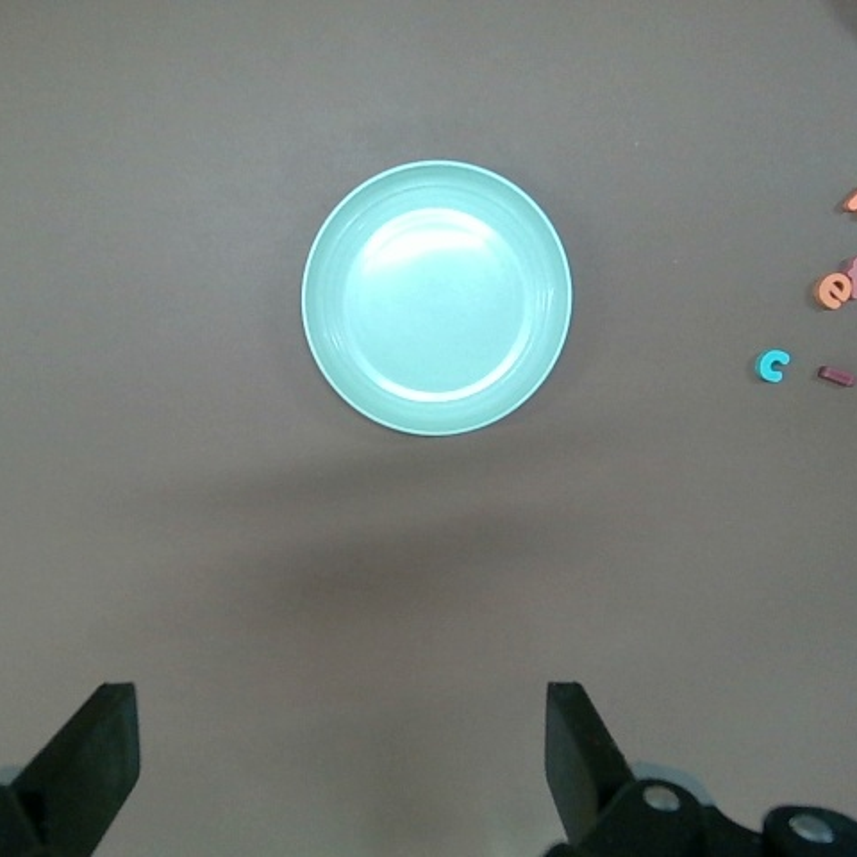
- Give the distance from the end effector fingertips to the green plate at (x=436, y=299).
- 39.6 centimetres from the fingertips.
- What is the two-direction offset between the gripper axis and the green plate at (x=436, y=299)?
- It's 4.6 centimetres to the right and 13.4 centimetres up.
